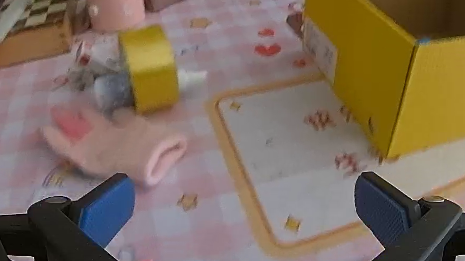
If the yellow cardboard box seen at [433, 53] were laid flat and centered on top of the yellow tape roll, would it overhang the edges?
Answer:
yes
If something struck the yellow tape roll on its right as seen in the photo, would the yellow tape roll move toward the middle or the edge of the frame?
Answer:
the edge
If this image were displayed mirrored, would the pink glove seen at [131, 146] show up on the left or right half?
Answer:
right
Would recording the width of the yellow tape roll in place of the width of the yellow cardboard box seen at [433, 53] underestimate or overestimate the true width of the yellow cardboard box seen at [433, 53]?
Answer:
underestimate
